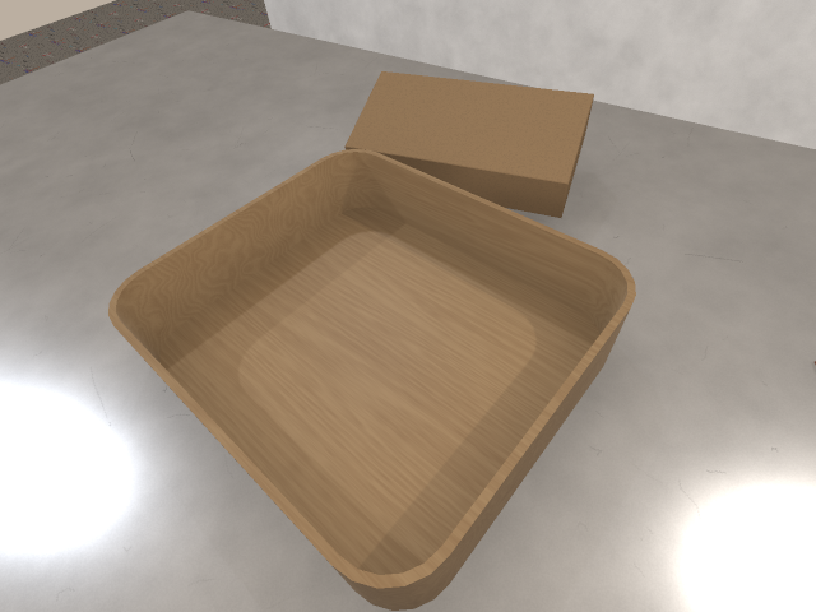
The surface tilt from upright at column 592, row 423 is 90°.
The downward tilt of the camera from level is 49°.
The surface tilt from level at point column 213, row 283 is 90°.
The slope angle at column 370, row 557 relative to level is 0°.
